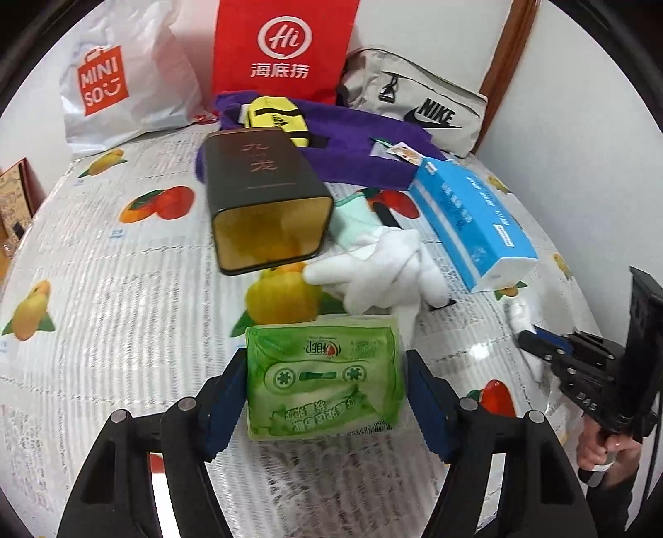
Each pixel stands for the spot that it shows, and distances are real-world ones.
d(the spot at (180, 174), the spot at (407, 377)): 29 cm
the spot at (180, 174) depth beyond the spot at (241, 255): 7 cm
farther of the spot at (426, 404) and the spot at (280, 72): The spot at (280, 72)
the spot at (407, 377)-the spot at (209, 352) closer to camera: The spot at (407, 377)
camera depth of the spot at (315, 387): 10 cm
